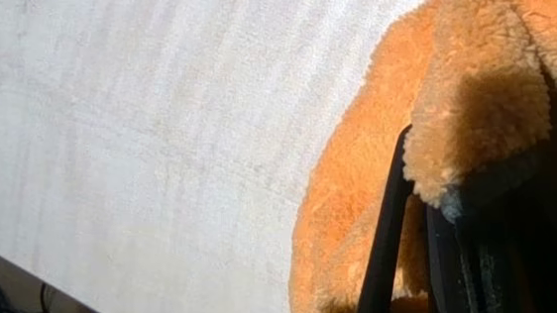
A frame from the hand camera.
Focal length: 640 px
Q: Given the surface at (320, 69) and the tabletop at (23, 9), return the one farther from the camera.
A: the tabletop at (23, 9)
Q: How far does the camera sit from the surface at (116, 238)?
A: roughly 233 millimeters
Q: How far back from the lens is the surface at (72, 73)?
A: roughly 234 millimeters
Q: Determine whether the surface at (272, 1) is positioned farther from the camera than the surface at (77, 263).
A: no
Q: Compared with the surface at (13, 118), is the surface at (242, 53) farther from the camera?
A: no
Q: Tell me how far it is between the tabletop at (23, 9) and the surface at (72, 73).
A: roughly 30 millimeters
